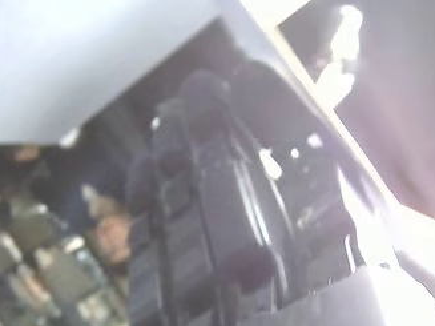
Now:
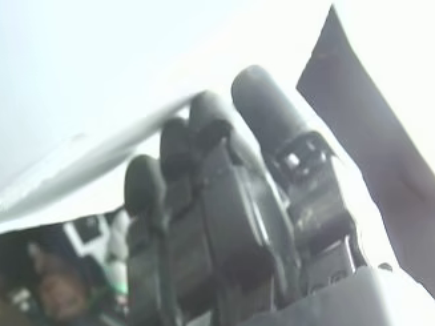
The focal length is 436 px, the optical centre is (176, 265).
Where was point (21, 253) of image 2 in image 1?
[76, 198]
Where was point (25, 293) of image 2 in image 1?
[79, 241]
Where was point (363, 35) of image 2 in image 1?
out of view
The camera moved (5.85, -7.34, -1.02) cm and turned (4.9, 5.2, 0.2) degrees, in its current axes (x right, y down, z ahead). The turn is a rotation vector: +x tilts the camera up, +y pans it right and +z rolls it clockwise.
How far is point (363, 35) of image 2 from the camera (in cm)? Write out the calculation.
Match in image 1: out of view, so can't triangulate
Depth ≈ 40.6 cm
